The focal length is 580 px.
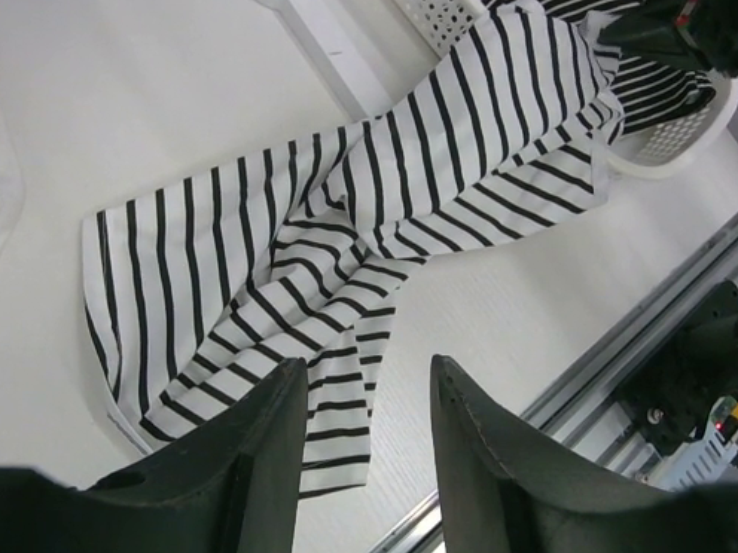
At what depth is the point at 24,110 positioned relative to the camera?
1.247ft

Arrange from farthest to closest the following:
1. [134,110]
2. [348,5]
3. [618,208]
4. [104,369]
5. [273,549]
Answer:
[618,208] > [348,5] > [134,110] > [104,369] > [273,549]

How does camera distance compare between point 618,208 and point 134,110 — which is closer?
point 134,110

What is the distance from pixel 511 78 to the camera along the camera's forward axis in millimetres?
421

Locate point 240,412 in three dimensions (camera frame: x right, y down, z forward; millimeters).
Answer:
(-23, 24, 102)

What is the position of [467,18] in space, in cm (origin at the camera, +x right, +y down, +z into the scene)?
(7.7, -20.2, 46.1)

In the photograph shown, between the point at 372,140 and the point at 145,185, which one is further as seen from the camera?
the point at 372,140

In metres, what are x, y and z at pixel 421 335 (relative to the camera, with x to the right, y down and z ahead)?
(0.039, 0.044, 0.435)

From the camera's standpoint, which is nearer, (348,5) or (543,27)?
(543,27)

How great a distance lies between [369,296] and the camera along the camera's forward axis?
40.7 centimetres

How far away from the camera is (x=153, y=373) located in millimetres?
350

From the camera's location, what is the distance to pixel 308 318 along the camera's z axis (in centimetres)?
38.6

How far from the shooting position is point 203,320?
0.36 meters

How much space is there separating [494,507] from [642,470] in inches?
18.45

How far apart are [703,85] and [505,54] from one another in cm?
24.7

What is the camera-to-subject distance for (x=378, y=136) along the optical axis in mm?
430

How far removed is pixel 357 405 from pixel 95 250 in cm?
19.9

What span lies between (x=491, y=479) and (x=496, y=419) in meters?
0.03

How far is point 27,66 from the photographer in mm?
390

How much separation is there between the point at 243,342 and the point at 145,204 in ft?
0.38

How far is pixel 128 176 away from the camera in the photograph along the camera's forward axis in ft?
1.29

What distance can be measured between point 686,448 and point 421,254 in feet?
0.96

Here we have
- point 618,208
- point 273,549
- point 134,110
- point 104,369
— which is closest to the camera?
point 273,549
